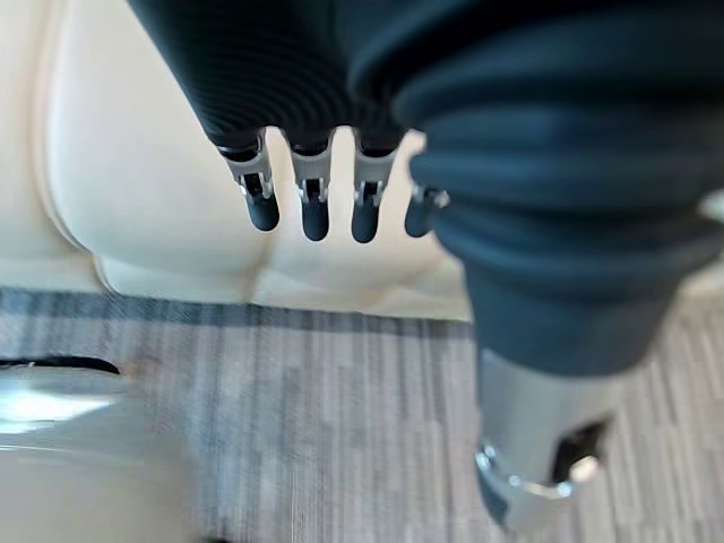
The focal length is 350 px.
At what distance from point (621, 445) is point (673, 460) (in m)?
0.23

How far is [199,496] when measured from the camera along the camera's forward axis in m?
0.55

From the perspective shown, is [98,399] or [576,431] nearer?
[576,431]

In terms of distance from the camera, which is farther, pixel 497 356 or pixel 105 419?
pixel 105 419

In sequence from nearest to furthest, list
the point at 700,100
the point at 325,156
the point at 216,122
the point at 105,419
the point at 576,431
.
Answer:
the point at 700,100 → the point at 576,431 → the point at 216,122 → the point at 325,156 → the point at 105,419

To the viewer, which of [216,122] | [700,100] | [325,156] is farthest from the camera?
[325,156]

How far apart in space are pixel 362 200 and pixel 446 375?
0.69 metres

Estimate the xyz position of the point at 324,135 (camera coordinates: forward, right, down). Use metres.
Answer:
(0.100, -0.013, -0.044)

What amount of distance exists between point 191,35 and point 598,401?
96 millimetres

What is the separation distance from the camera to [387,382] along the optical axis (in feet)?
2.42

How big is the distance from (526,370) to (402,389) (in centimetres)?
70.9

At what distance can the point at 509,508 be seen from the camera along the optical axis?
3.12 inches

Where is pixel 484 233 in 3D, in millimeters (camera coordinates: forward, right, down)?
(56, 18, -9)

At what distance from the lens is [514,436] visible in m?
0.07

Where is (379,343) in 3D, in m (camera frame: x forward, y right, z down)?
(0.747, 0.020, 0.107)

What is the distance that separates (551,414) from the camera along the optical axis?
6.5 centimetres

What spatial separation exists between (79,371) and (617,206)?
2.202 ft

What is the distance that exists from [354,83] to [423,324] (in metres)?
0.75

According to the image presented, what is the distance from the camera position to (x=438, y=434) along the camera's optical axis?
0.76 meters

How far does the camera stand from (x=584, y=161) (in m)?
0.04

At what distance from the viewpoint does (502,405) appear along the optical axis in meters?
0.07

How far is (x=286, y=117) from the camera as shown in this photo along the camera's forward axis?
8.6 cm
